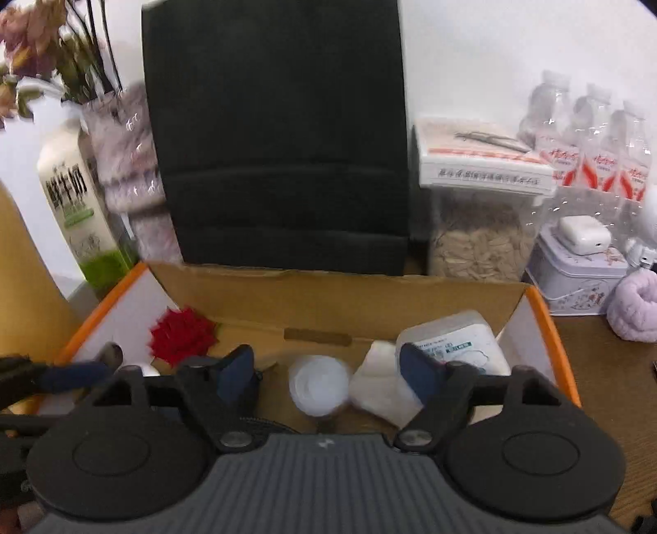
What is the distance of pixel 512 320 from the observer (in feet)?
0.645

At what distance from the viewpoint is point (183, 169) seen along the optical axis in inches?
10.83

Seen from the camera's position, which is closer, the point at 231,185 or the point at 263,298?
the point at 263,298

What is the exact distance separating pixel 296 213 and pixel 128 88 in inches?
9.29

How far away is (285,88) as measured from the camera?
20.8 centimetres

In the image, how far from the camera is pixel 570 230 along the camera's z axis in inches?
8.59

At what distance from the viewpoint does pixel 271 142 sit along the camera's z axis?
0.241 meters

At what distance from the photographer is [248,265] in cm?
32.2

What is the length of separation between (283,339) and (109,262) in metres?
0.281

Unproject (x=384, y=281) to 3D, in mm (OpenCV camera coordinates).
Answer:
(38, 4, 209)

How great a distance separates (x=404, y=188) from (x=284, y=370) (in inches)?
6.84

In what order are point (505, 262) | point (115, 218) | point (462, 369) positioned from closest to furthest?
point (462, 369)
point (505, 262)
point (115, 218)

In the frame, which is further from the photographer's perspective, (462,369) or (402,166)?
(402,166)

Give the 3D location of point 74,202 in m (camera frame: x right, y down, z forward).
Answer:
(-0.320, -0.091, 0.277)

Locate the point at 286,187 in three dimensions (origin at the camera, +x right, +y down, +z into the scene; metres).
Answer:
(-0.038, -0.078, 0.263)

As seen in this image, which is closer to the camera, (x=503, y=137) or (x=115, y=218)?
(x=503, y=137)

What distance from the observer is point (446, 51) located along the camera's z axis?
0.787 ft

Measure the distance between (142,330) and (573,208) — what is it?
1.467 ft

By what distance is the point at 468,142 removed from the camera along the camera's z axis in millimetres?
200

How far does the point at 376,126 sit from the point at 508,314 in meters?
0.172

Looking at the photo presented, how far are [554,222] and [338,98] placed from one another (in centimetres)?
23.8

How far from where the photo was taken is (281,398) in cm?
21.3

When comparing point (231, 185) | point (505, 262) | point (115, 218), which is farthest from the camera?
point (115, 218)
